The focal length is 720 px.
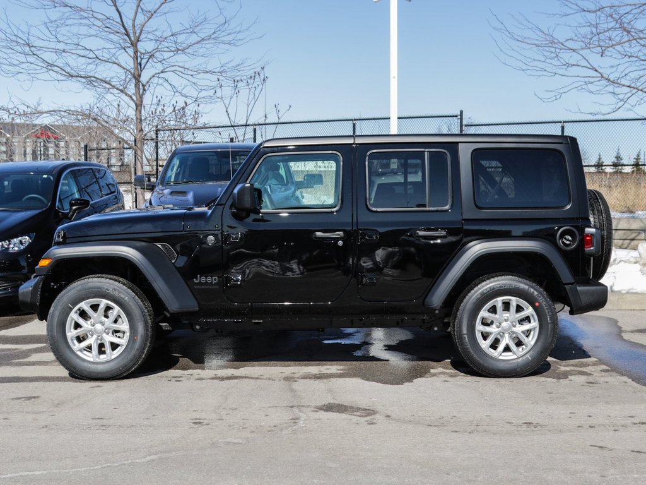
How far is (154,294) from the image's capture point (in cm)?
618

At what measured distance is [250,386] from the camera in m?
5.52

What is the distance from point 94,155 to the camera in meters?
19.6

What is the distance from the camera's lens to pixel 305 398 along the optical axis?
17.0 feet

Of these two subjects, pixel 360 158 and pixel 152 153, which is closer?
pixel 360 158

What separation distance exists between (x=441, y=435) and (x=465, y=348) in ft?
4.66

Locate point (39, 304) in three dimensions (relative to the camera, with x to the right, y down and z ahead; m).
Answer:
(-2.34, 0.51, 5.92)

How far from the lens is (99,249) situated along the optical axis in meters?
5.71

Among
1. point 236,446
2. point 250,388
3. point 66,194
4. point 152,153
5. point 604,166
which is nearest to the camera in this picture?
point 236,446

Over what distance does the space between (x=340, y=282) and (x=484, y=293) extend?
1.14 m

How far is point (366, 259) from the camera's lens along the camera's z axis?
5.71 m

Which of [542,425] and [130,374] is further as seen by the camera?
[130,374]

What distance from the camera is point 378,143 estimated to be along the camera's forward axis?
19.0 ft

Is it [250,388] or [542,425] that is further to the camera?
[250,388]

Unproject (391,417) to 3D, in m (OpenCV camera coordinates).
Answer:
(0.45, 1.15, 4.73)

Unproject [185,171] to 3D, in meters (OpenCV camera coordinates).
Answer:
(-2.00, -1.03, 10.42)

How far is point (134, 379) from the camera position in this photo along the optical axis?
5.80 meters

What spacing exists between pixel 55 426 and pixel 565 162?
14.0 feet

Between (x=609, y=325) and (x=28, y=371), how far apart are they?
5830 mm

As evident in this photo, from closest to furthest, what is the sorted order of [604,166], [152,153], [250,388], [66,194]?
[250,388], [66,194], [604,166], [152,153]

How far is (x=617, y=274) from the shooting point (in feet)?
31.2

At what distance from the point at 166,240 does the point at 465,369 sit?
2696mm

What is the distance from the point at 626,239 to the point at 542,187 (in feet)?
27.9
